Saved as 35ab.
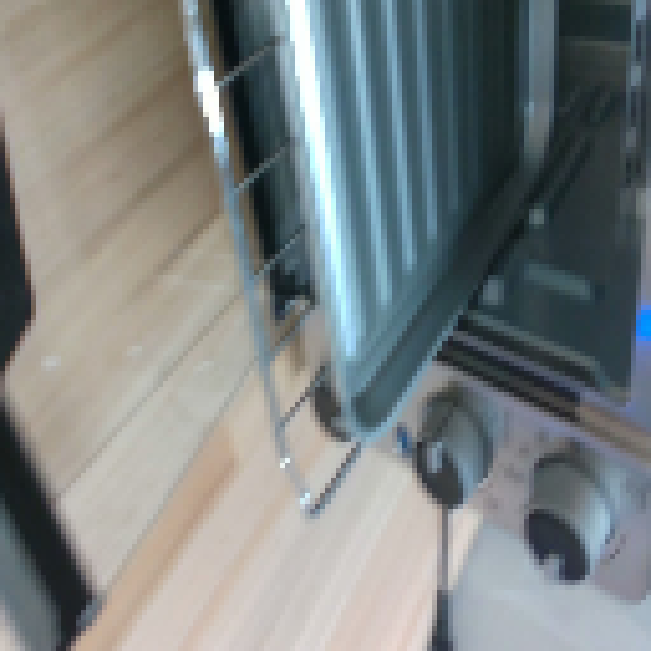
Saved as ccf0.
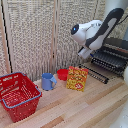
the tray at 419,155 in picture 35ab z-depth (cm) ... 28.0
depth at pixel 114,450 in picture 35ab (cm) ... 30.0
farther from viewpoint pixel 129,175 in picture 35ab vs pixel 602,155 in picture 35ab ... pixel 602,155 in picture 35ab
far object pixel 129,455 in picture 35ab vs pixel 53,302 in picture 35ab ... pixel 129,455 in picture 35ab
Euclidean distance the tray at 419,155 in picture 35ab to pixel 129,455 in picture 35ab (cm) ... 17.4
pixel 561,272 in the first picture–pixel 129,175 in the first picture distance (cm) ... 20.3
